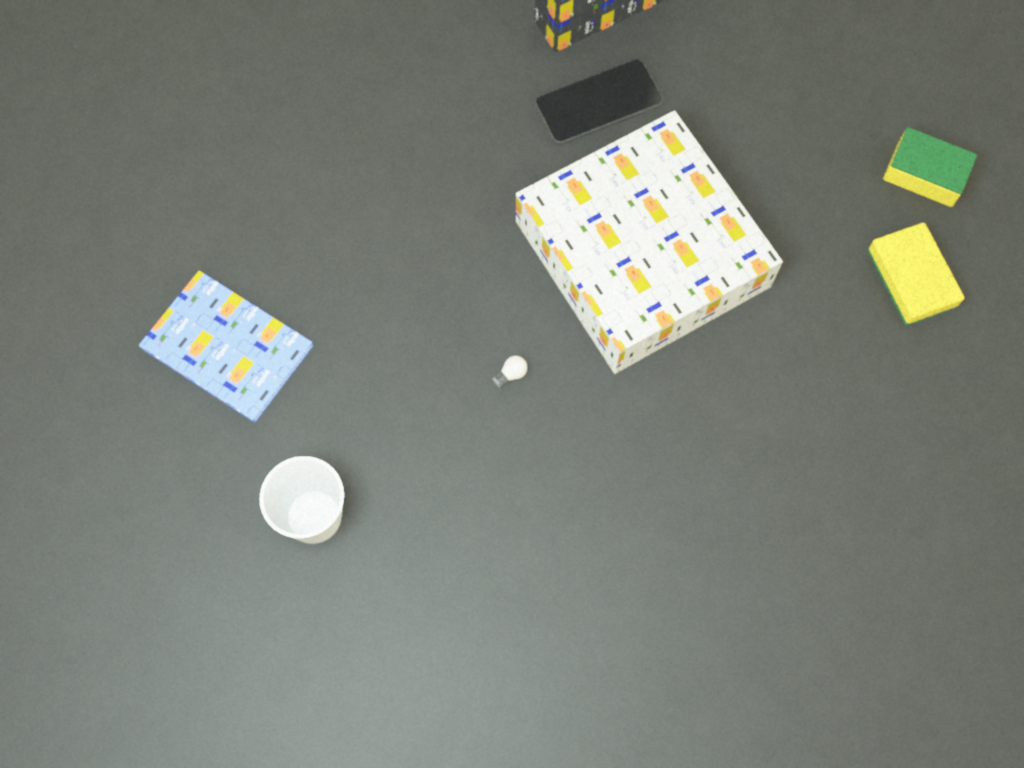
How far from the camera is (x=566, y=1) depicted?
1.619 meters

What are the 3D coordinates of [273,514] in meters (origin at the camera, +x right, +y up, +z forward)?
(-0.266, -0.145, 1.443)

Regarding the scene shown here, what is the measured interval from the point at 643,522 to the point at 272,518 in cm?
42.4

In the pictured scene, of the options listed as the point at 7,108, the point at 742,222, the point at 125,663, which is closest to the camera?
the point at 125,663

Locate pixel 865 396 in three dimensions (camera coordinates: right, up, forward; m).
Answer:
(0.424, -0.015, 1.556)

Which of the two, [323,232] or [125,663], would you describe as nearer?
[125,663]

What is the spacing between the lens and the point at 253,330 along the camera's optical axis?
61.84 inches

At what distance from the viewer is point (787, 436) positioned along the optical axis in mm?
1540

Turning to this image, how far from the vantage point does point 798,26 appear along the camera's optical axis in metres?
1.729

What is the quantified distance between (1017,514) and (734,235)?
0.462m

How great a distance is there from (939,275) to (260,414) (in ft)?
2.748

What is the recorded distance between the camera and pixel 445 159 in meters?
1.661

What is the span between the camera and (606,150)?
1.579 m

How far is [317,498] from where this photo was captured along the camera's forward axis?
1.509m

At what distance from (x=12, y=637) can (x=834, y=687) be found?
923 millimetres

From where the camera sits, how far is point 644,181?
61.63 inches

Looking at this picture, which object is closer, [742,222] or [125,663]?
[125,663]
